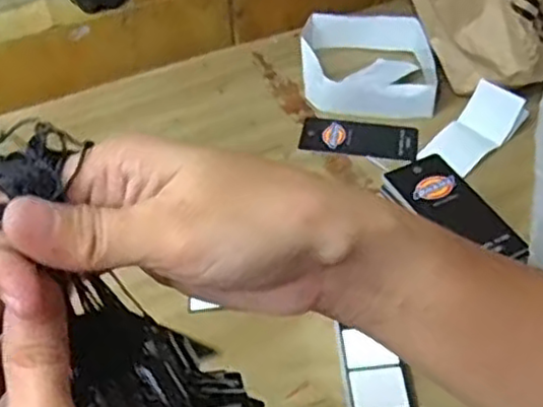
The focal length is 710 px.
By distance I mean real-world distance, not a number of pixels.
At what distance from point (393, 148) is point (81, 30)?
0.32 meters

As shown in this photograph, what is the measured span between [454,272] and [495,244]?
25.4 centimetres

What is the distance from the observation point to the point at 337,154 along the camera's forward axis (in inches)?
25.33

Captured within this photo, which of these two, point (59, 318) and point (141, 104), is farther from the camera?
point (141, 104)

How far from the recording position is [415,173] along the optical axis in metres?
0.53

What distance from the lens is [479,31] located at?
650mm

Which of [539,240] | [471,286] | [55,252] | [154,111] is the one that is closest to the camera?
[55,252]

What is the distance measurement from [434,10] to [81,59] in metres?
0.34

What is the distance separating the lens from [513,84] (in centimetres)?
65.8

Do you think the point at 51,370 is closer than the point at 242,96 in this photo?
Yes

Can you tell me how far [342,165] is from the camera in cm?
63.6

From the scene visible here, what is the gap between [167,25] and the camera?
0.72 meters

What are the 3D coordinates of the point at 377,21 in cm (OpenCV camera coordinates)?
(10.8, -18.6, 72.9)

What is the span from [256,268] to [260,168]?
30mm

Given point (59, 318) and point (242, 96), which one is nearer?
point (59, 318)

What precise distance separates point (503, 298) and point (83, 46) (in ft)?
1.84

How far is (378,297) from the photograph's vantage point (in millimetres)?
238

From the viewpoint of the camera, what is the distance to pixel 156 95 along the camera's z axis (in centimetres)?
70.8

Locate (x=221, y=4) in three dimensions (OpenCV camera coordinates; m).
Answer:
(-0.052, -0.210, 0.766)

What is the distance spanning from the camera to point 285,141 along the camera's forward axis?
2.182 ft

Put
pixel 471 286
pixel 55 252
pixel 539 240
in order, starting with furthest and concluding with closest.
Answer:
pixel 539 240 → pixel 471 286 → pixel 55 252

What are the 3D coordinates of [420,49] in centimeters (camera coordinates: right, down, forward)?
(15.5, -16.0, 73.5)

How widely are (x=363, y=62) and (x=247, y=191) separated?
58.8cm
